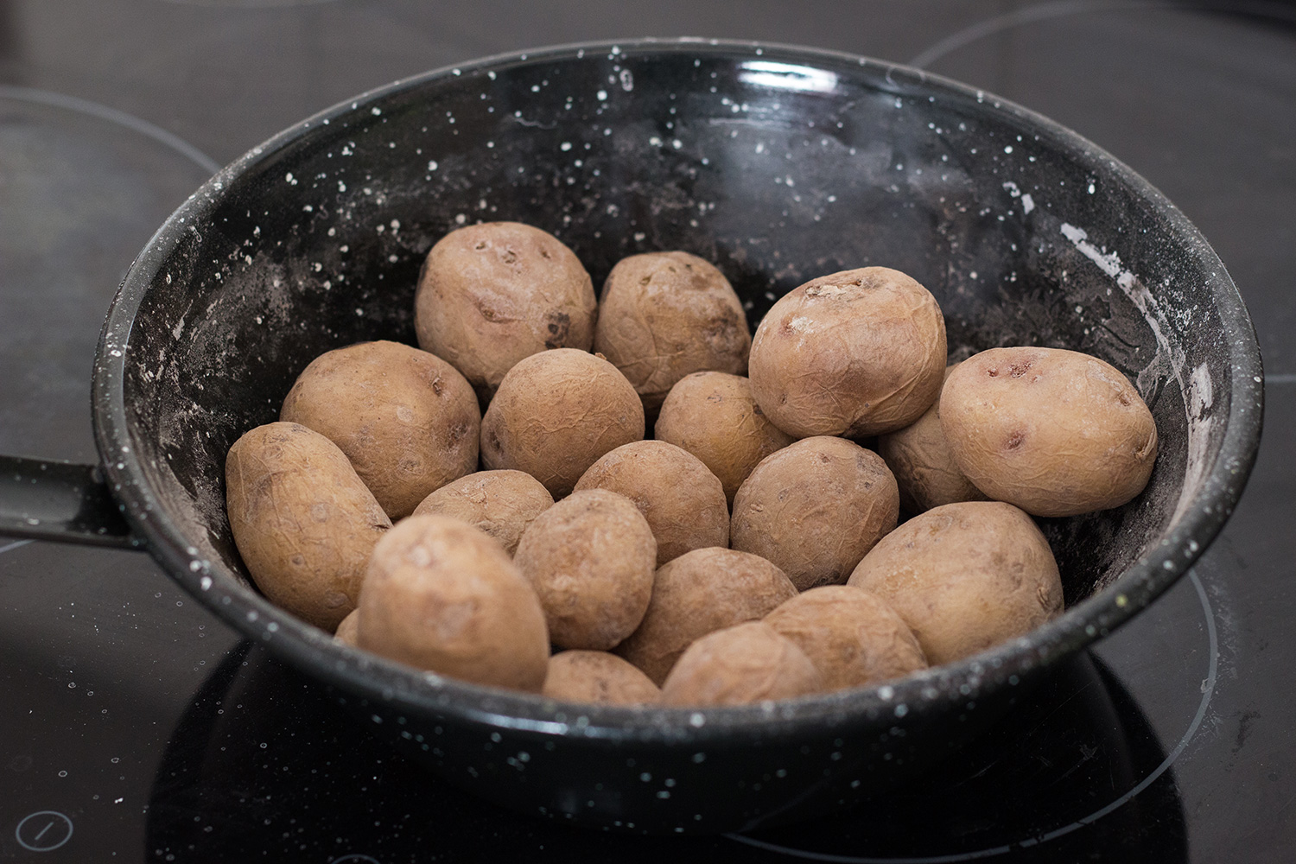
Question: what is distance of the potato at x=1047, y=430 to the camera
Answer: 42.1 centimeters

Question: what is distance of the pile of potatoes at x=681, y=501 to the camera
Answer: 43.1 centimeters

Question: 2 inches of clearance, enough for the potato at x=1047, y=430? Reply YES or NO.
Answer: YES

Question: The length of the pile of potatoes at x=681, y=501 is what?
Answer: 23.1 centimeters

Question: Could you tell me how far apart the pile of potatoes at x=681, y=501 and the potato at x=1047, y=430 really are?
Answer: 9.2 centimeters

